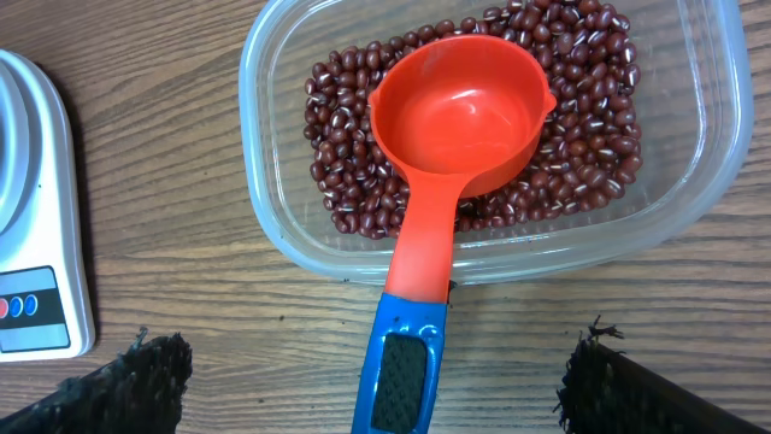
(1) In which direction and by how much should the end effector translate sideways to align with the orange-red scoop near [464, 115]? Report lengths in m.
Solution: right by 0.035 m
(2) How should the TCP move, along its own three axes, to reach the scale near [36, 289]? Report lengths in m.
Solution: left by 0.228 m, then down by 0.079 m, then forward by 0.138 m
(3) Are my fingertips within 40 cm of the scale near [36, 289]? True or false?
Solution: true
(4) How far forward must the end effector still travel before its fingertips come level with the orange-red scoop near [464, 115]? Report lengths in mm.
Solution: 100 mm
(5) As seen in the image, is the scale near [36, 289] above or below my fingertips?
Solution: above
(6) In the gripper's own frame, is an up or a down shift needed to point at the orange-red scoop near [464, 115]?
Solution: up
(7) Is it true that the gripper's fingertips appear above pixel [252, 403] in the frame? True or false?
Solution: true
